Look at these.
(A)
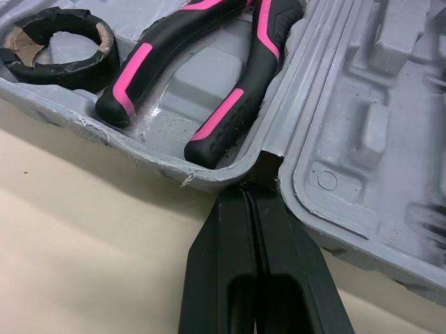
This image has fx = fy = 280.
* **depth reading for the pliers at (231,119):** 94 mm
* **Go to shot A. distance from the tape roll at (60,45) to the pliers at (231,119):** 81 mm
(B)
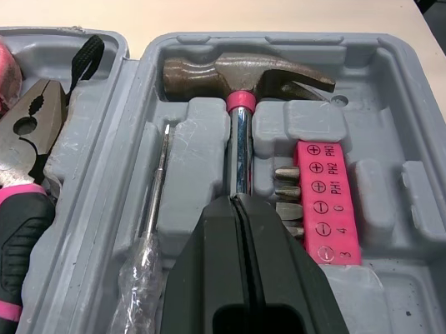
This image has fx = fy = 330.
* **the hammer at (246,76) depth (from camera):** 141 mm
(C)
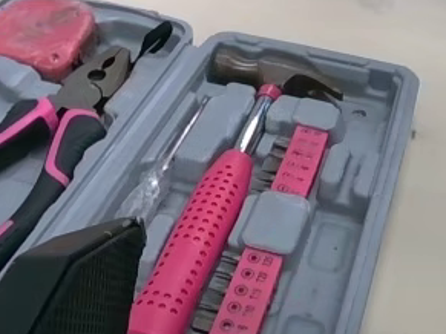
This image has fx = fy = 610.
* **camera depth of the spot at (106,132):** 290 mm
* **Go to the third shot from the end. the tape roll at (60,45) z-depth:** 113 mm
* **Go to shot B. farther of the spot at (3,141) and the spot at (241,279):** The spot at (3,141)
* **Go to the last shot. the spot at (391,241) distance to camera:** 248 mm
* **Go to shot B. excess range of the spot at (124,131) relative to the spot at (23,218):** 22 mm
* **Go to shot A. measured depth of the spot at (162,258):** 91 mm
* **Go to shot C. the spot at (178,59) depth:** 326 mm
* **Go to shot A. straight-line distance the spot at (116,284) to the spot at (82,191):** 36 mm
